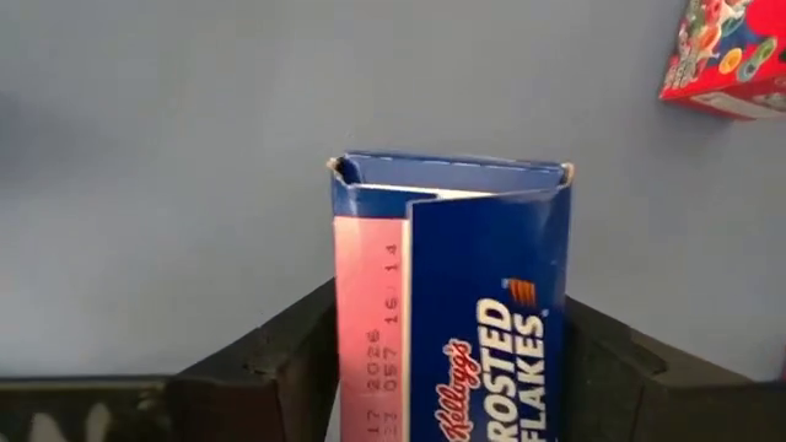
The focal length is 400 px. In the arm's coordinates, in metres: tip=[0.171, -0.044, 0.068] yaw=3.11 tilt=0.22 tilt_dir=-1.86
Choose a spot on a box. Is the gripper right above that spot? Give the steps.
Box: at (451, 225)
Going straight down, the gripper lands at: (433, 294)
Error right in the picture ≈ -0.003 m
Error up in the picture ≈ 0.025 m
Picture right, in the arm's axes = (cos(yaw), sin(yaw)) = (cos(3.11), sin(3.11)) = (-1.000, 0.032)
Picture up, in the arm's axes = (-sin(yaw), cos(yaw)) = (-0.032, -1.000)
Move = error right × picture right + error up × picture up = -0.003 × (-1.000, 0.032) + 0.025 × (-0.032, -1.000) = (0.002, -0.025) m
Target = tip + move = (0.171, -0.044) + (0.002, -0.025) = (0.173, -0.069) m
Distance to move = √(0.002² + (-0.025)²) = 0.025 m
Lined up (within 0.02 m)? 0.025 ≥ 0.02, so no
